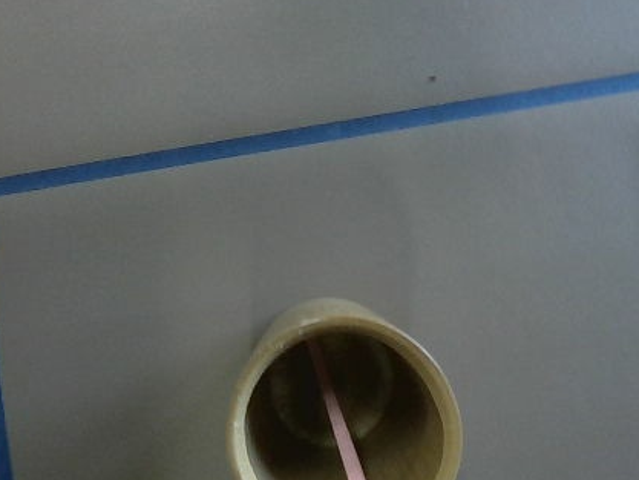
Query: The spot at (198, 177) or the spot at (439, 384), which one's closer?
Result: The spot at (439, 384)
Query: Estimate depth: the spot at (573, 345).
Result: 0.385 m
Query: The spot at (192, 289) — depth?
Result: 0.382 m
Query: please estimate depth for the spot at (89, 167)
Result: 0.383 m
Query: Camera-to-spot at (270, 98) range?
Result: 0.387 m
